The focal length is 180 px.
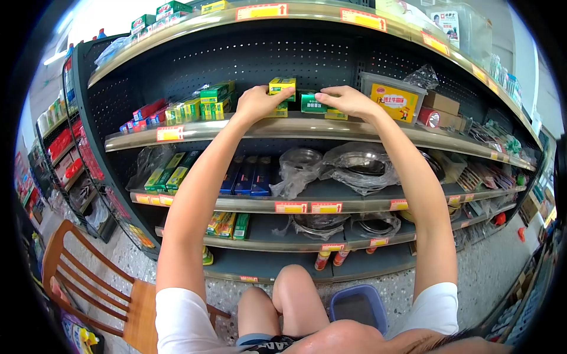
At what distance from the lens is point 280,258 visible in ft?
2.88

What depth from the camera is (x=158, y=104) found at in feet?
1.53

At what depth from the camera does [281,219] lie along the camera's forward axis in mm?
751

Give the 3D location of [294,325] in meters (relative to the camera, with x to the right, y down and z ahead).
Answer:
(0.010, 0.516, 0.489)

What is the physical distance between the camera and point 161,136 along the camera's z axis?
1.243 feet

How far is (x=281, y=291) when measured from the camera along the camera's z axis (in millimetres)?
568

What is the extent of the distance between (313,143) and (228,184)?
337mm

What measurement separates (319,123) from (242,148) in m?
0.37

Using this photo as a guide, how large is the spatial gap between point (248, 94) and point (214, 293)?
42.53 inches

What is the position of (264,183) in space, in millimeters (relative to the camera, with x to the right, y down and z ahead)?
(-86, 11, 553)

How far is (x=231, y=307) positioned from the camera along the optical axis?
0.80m

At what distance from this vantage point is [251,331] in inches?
20.19

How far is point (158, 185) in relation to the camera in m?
0.54

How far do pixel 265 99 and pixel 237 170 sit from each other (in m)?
0.34

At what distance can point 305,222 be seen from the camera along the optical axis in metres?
0.73

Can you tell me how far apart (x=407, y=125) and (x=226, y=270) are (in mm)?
1089

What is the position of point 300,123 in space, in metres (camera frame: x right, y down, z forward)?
(0.021, -0.140, 0.433)
